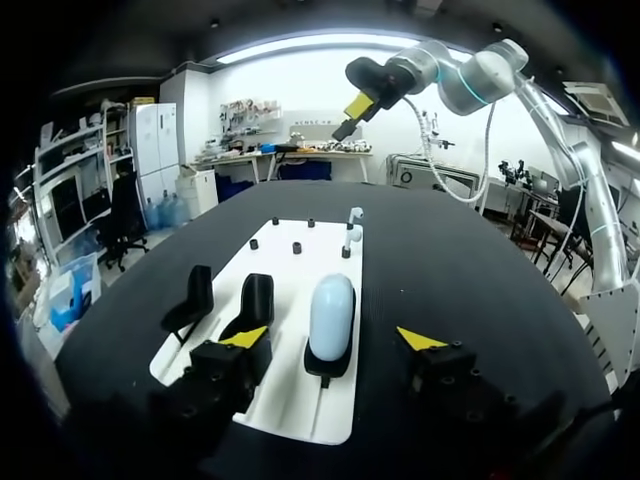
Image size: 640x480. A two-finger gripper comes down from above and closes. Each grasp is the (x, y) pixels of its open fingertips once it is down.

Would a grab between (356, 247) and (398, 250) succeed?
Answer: No

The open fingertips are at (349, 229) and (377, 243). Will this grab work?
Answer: No

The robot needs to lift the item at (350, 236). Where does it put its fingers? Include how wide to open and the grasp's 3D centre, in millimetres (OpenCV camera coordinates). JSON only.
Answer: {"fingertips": [[338, 243], [362, 257]], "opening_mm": 42, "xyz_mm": [18, -2, 257]}

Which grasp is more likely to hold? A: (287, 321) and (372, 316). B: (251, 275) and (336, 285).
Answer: A

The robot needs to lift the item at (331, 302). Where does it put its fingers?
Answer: [[293, 328], [368, 338]]

